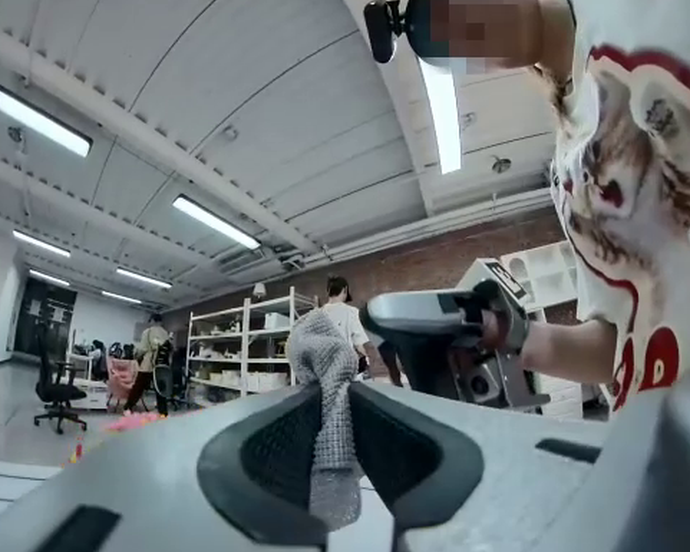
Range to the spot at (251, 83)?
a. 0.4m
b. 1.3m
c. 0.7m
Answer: b.
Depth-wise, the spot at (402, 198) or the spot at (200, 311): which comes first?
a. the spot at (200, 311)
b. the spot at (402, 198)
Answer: b.
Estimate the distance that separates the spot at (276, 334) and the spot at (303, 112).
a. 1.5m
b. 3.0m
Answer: b.
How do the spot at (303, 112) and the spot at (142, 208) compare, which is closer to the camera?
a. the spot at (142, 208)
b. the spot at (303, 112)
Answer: b.
